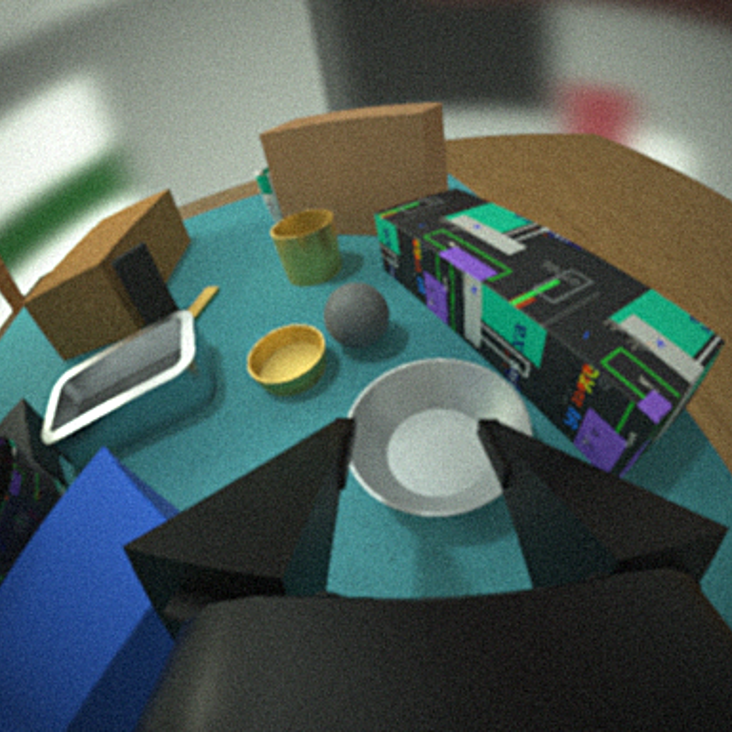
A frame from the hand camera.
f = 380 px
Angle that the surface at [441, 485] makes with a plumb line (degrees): 89
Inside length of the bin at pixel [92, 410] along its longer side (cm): 12.6
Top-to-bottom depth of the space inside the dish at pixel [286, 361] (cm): 1.4
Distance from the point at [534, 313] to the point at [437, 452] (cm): 8.3
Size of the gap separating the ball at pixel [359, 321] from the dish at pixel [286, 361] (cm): 0.4
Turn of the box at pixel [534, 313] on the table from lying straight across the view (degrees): 64
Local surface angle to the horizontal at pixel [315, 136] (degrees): 90
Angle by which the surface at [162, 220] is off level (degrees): 90
